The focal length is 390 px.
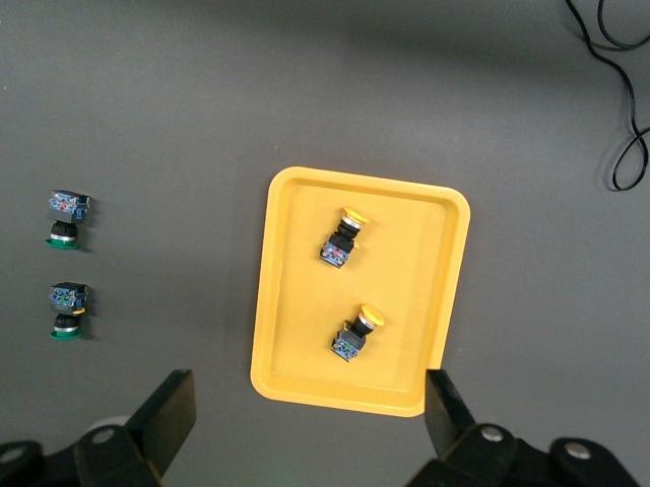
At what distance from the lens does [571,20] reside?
492 mm

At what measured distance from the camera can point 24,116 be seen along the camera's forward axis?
1.759 feet

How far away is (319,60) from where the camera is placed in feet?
1.675

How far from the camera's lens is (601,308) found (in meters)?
0.557

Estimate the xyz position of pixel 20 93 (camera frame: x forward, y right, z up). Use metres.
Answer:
(0.531, -0.419, 0.206)

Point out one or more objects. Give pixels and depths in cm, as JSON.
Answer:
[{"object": "yellow tray", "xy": [405, 294], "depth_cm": 56.2}]

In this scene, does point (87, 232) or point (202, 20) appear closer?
point (202, 20)

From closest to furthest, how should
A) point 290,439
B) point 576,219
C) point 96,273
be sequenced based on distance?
point 576,219, point 96,273, point 290,439

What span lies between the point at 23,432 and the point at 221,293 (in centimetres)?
40.8

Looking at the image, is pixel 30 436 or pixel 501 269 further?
pixel 30 436

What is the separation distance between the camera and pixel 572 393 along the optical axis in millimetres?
582

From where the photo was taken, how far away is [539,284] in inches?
21.80

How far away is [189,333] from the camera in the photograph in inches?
23.09

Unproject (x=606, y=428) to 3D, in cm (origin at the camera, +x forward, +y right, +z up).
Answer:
(59.1, 42.3, -27.9)

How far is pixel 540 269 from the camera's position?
1.804ft

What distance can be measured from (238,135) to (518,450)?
1.660 ft

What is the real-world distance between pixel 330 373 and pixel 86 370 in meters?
0.378

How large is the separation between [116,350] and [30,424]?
19.8 cm
